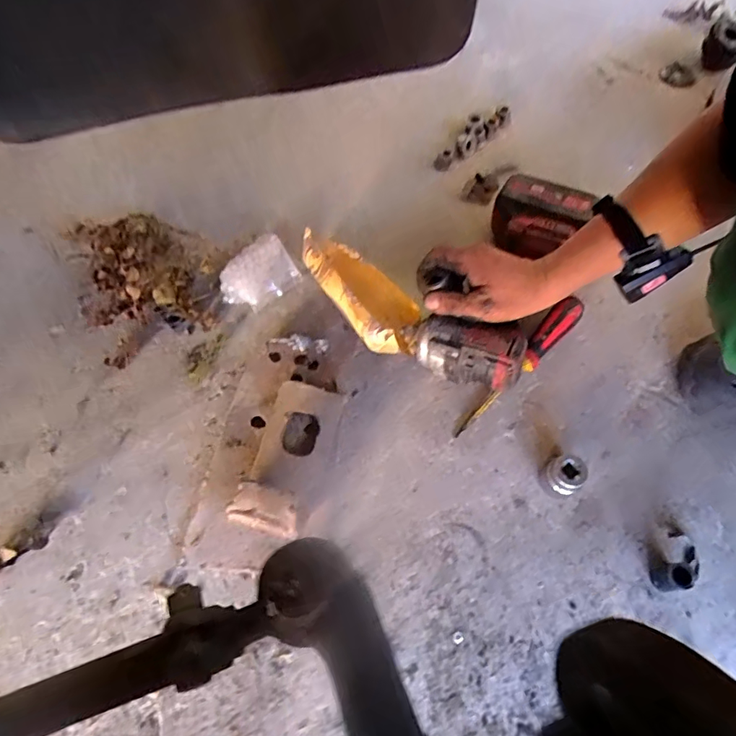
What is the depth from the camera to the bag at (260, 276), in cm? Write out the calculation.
Opposite edges: (223, 300), (288, 253)
Actual size parallel to the image plane ≈ 10.1 cm
Apparent size = √((288 − 223)² + (300 − 253)²) = 80 px
Focal length ≈ 480 px
Depth = focal length × actual size / apparent size = 480 × 10.1 / 80 = 60.6 cm
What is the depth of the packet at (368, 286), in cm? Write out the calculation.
Opposite edges: (302, 245), (413, 346)
Actual size parallel to the image plane ≈ 18.0 cm
Apparent size = √((413 − 302)² + (346 − 245)²) = 150 px
Depth = focal length × actual size / apparent size = 480 × 18.0 / 150 = 57.6 cm
